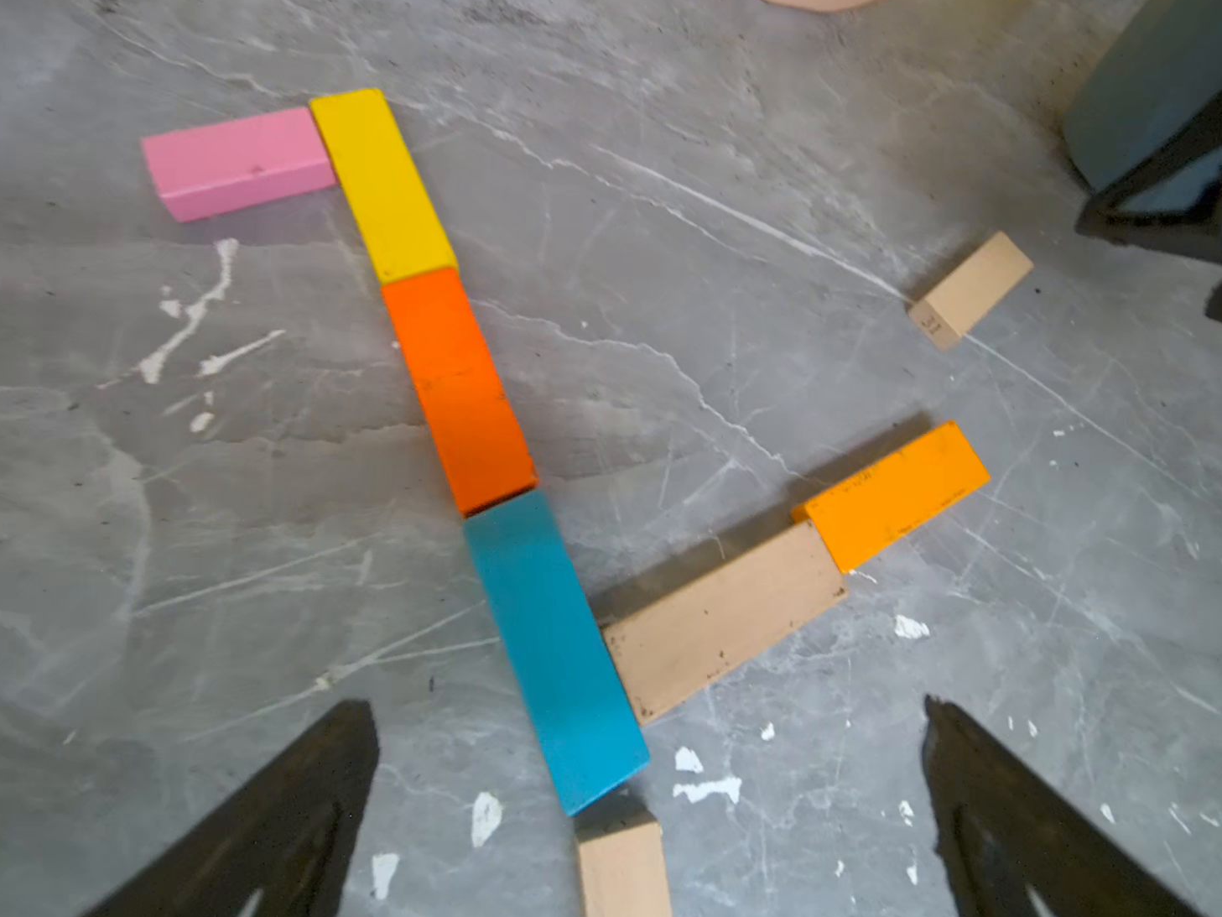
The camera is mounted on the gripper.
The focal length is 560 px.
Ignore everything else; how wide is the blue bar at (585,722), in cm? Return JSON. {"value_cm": 2.9}
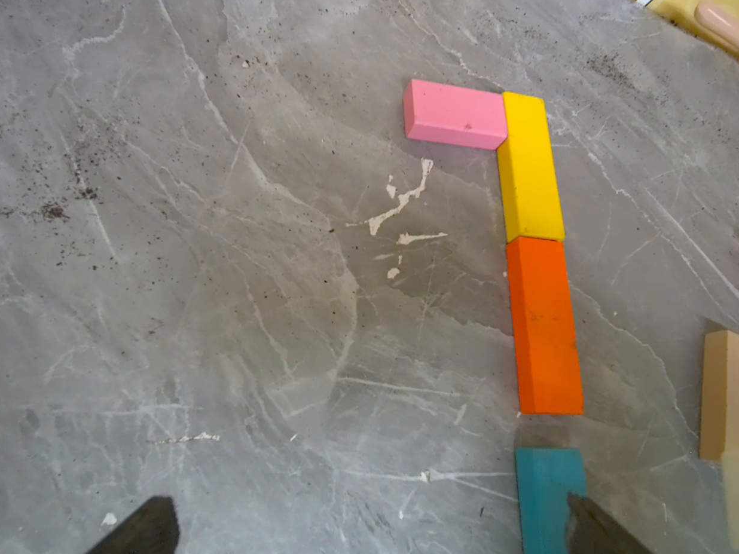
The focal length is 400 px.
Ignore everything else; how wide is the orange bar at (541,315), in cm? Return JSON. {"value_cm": 3.3}
